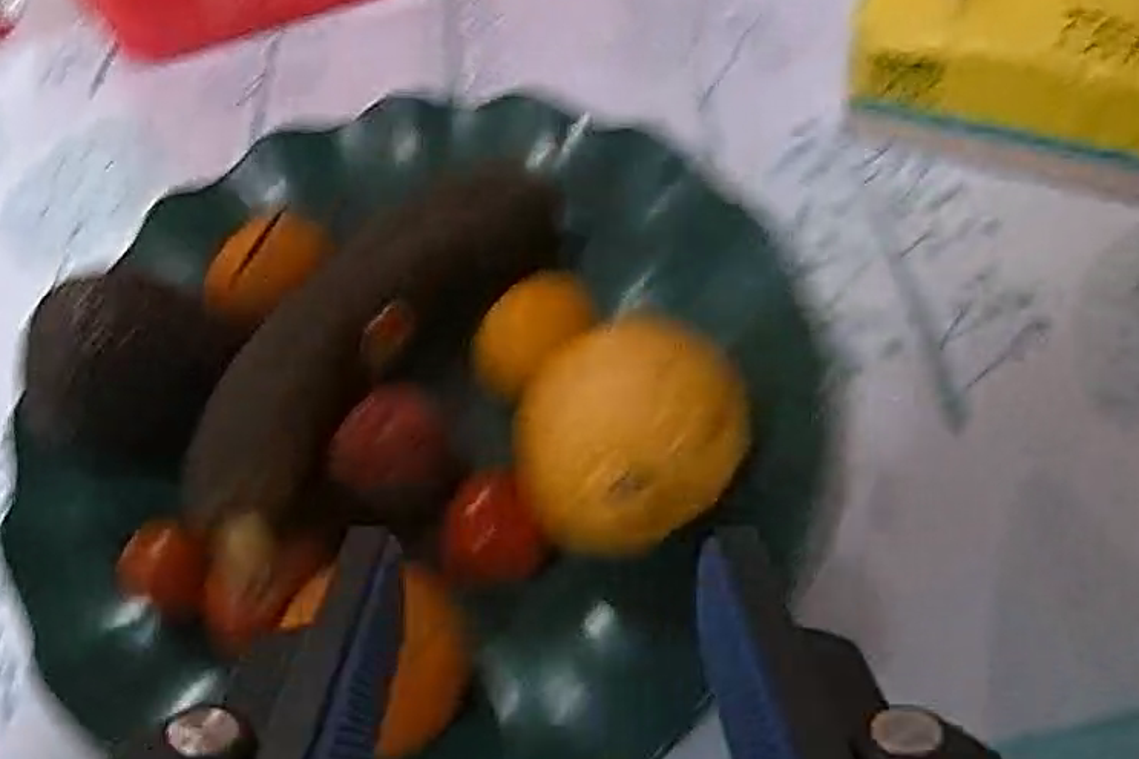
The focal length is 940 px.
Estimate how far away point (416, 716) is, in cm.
18.8
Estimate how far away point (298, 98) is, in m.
0.37
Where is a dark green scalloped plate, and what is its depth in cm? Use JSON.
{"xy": [592, 683], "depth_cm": 20.6}
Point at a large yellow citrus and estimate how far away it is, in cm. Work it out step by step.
Location: (635, 427)
Edge pixels: (526, 494), (735, 369)
Apparent size = sqrt((735 - 526)**2 + (494 - 369)**2) = 244 px
Physical size ~ 5.6 cm
Depth = focal length * physical size / apparent size = 940 * 5.6 / 244 = 21.6 cm
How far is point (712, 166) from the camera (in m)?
0.31
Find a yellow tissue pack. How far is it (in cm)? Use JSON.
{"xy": [1035, 3], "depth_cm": 25.4}
